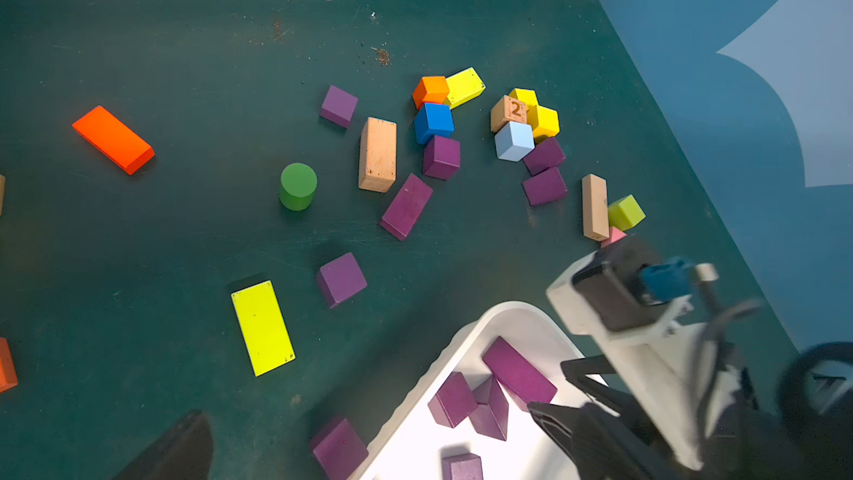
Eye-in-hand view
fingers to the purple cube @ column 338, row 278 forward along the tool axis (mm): 167
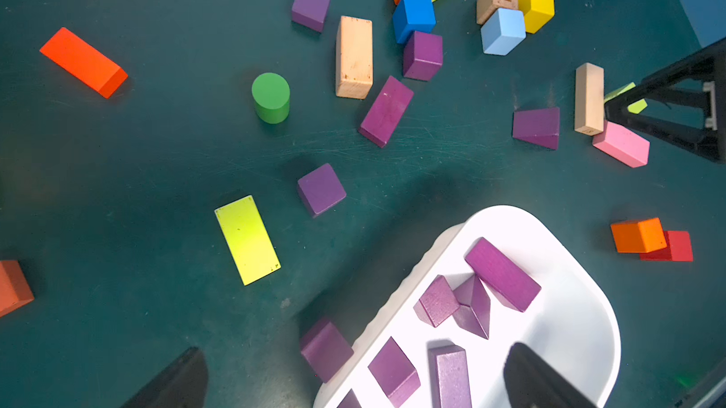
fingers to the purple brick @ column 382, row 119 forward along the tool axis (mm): 206
